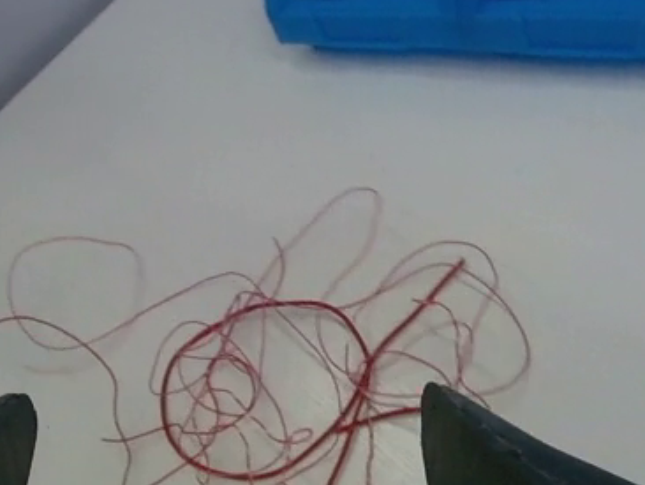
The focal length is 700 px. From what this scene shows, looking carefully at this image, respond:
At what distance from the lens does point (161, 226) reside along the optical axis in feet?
1.78

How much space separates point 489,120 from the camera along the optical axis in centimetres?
50.2

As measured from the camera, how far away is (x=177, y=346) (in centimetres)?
47.8

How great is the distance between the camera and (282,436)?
16.60 inches

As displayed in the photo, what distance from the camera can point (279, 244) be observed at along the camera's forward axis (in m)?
0.50

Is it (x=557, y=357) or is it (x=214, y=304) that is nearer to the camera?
(x=557, y=357)

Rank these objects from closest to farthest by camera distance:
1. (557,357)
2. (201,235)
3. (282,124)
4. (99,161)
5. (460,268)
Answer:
(557,357), (460,268), (201,235), (282,124), (99,161)

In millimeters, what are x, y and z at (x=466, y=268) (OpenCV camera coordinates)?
(89, 17, 447)

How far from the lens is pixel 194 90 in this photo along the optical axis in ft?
2.01

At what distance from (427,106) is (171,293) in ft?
0.75

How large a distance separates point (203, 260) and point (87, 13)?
38.8 cm

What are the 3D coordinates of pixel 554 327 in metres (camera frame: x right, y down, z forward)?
(0.132, 0.049, 0.411)

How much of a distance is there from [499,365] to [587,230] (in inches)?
3.97

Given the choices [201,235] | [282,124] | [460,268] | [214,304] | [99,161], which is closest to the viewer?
[460,268]

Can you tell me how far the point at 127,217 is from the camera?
55.6 centimetres

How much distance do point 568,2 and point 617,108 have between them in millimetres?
74

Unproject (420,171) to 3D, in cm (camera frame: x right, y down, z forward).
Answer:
(6.6, -4.7, 49.6)

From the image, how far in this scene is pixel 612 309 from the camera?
0.41 meters

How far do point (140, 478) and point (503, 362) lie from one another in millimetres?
239

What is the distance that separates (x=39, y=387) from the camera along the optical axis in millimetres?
495

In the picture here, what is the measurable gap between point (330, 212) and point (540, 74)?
172 millimetres

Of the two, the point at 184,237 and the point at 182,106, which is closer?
the point at 184,237
